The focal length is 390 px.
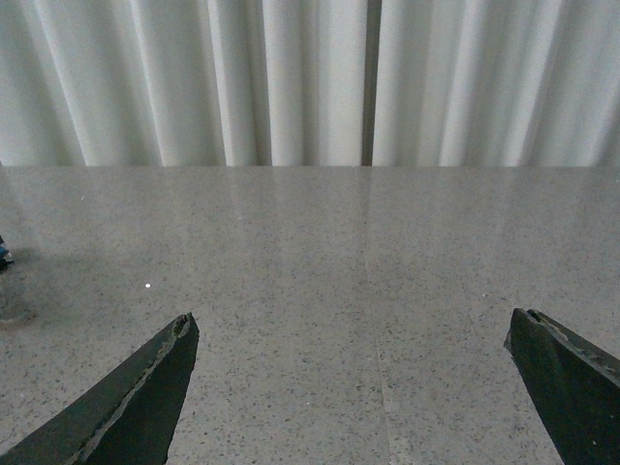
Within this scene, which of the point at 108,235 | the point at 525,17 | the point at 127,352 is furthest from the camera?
the point at 525,17

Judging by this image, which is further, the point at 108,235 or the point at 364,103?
the point at 364,103

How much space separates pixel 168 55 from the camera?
61.4 cm

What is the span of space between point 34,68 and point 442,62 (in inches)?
26.50

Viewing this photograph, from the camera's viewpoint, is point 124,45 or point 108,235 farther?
point 124,45

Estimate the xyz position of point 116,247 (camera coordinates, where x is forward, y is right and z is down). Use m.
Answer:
(0.444, -0.224, 0.012)

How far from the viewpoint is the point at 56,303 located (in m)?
0.36

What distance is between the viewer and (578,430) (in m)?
0.08

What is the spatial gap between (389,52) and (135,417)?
624 mm

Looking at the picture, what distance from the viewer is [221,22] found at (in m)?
0.58

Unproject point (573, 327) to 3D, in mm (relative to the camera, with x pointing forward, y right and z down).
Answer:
(324, 224, 77)

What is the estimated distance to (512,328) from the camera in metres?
0.10

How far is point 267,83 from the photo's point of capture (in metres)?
0.64

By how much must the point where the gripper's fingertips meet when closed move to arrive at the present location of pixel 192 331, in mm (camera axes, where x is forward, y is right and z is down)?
(-1, -38, 2)

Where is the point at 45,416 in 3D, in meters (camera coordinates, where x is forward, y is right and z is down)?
(0.260, -0.180, 0.122)

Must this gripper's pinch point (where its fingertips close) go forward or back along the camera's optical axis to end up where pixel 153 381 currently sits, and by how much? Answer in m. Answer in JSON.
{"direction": "back", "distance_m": 0.024}

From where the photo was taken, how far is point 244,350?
30.8 cm

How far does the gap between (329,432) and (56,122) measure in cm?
73.0

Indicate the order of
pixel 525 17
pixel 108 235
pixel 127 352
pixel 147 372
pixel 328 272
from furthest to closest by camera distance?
1. pixel 525 17
2. pixel 108 235
3. pixel 328 272
4. pixel 127 352
5. pixel 147 372

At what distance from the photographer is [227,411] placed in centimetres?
26.2

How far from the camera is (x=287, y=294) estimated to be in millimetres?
368

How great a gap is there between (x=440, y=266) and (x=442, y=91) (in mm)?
356

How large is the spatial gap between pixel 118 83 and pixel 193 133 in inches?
5.75

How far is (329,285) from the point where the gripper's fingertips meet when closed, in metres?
0.28

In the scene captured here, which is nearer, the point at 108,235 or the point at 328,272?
the point at 328,272

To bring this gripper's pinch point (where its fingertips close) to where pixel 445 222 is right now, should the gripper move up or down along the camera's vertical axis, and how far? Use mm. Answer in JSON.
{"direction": "up", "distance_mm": 41}

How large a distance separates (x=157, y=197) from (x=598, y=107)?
2.321ft
